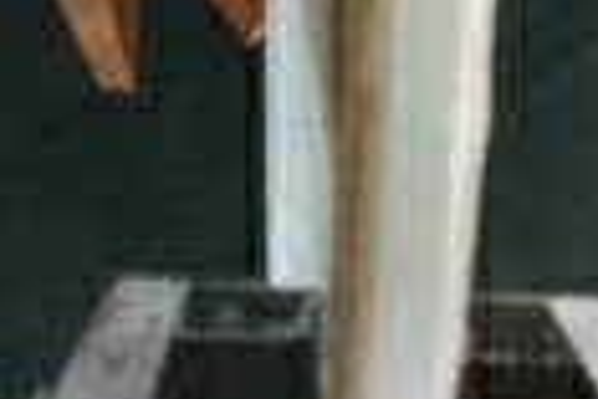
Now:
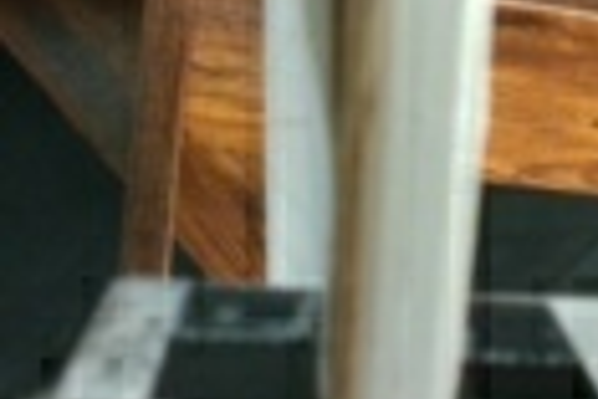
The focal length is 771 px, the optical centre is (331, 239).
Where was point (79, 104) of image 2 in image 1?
out of view
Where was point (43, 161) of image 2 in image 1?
out of view
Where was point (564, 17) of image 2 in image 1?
out of view
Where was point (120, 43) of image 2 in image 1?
out of view
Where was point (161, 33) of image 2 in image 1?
out of view
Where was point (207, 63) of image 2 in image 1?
out of view
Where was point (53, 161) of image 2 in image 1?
out of view
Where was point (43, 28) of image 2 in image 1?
out of view
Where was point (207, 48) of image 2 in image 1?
out of view
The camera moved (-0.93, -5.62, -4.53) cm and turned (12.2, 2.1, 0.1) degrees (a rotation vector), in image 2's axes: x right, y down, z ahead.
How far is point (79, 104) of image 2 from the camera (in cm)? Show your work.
Match in image 1: out of view, so can't triangulate
Estimated depth ≈ 37.2 cm
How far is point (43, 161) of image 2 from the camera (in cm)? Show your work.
Match in image 1: out of view, so can't triangulate
Estimated depth ≈ 61.8 cm
